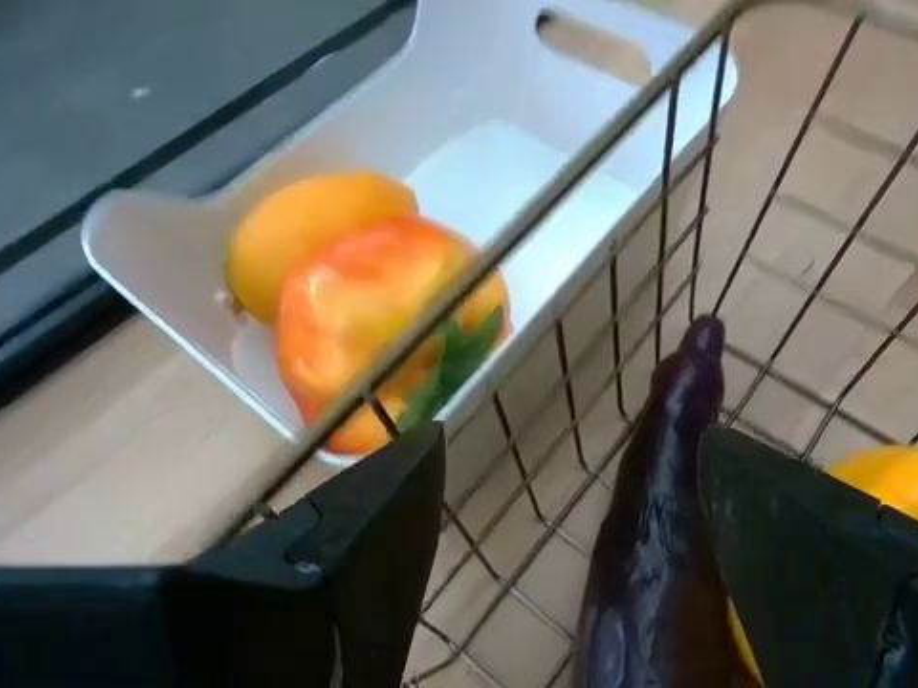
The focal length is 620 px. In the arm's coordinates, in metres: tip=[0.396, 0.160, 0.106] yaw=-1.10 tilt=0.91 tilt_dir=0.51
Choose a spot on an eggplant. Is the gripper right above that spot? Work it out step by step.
Eggplant: at (655, 641)
Going straight down, the gripper lands at: (563, 592)
Offset right in the picture ~ 0.021 m
Offset up in the picture ~ -0.021 m
Picture right, in the arm's axes = (cos(yaw), sin(yaw)) = (cos(-1.10), sin(-1.10)) = (0.454, -0.891)
Picture up, in the arm's axes = (-sin(yaw), cos(yaw)) = (0.891, 0.454)
Move = offset right * picture right + offset up * picture up = 0.021 * (0.454, -0.891) + (-0.021) * (0.891, 0.454) = (-0.009, -0.028) m
Target = tip + move = (0.396, 0.160) + (-0.009, -0.028) = (0.387, 0.132) m
Distance to move = sqrt((-0.009)**2 + (-0.028)**2) = 0.029 m
Lined up (within 0.02 m)? 0.029 >= 0.02, so no
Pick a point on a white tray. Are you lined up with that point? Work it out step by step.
White tray: at (467, 121)
Going straight down, the gripper lands at: (563, 592)
Offset right in the picture ~ -0.039 m
Offset up in the picture ~ 0.227 m
Picture right, in the arm's axes = (cos(yaw), sin(yaw)) = (cos(-1.10), sin(-1.10)) = (0.454, -0.891)
Picture up, in the arm's axes = (-sin(yaw), cos(yaw)) = (0.891, 0.454)
Move = offset right * picture right + offset up * picture up = -0.039 * (0.454, -0.891) + 0.227 * (0.891, 0.454) = (0.185, 0.138) m
Target = tip + move = (0.396, 0.160) + (0.185, 0.138) = (0.581, 0.298) m
Distance to move = sqrt(0.185**2 + 0.138**2) = 0.231 m
Lined up (within 0.02 m)? 0.231 >= 0.02, so no
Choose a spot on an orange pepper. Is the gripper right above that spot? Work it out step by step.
Orange pepper: at (362, 287)
Going straight down, the gripper lands at: (563, 592)
Offset right in the picture ~ -0.057 m
Offset up in the picture ~ 0.072 m
Picture right, in the arm's axes = (cos(yaw), sin(yaw)) = (cos(-1.10), sin(-1.10)) = (0.454, -0.891)
Picture up, in the arm's axes = (-sin(yaw), cos(yaw)) = (0.891, 0.454)
Move = offset right * picture right + offset up * picture up = -0.057 * (0.454, -0.891) + 0.072 * (0.891, 0.454) = (0.038, 0.083) m
Target = tip + move = (0.396, 0.160) + (0.038, 0.083) = (0.434, 0.243) m
Distance to move = sqrt(0.038**2 + 0.083**2) = 0.091 m
Lined up (within 0.02 m)? 0.091 >= 0.02, so no
